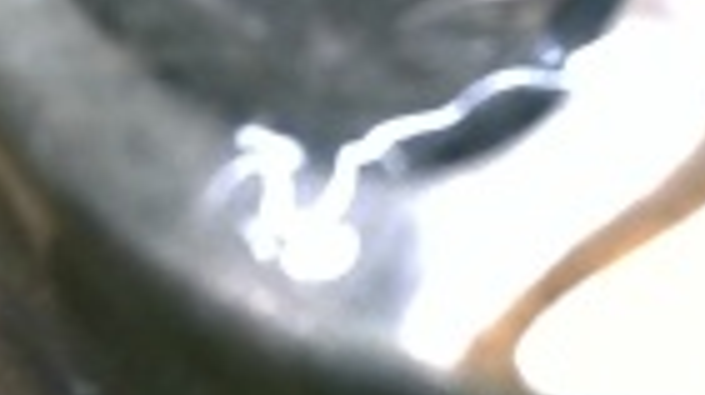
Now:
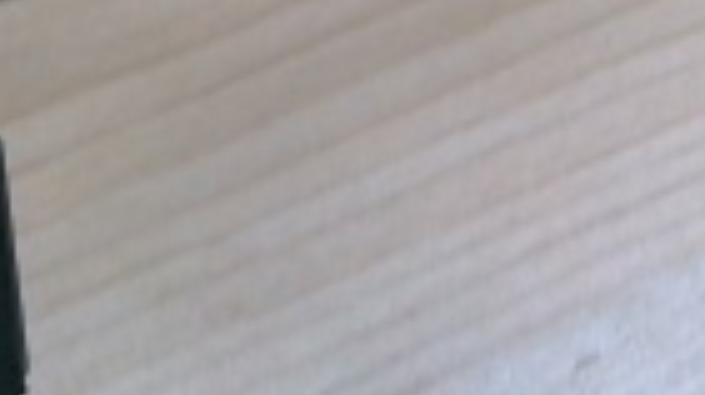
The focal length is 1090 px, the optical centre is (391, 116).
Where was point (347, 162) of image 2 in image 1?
out of view
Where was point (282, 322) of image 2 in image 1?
out of view
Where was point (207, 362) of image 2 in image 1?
out of view
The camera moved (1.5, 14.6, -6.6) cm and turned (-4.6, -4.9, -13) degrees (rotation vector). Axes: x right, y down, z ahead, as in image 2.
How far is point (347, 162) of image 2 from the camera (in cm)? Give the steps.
Same point in image 1: out of view, so can't triangulate
Depth by eye ≈ 18.0 cm
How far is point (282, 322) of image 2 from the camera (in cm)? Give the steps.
Same point in image 1: out of view, so can't triangulate
Depth by eye ≈ 16.5 cm
